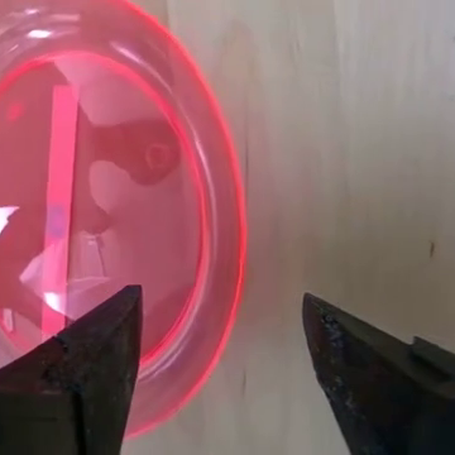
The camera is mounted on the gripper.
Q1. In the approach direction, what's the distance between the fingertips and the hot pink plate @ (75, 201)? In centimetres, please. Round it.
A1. Close to 5 cm.

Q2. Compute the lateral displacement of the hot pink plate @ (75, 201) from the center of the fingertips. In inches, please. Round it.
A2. Probably 2 in to the left.

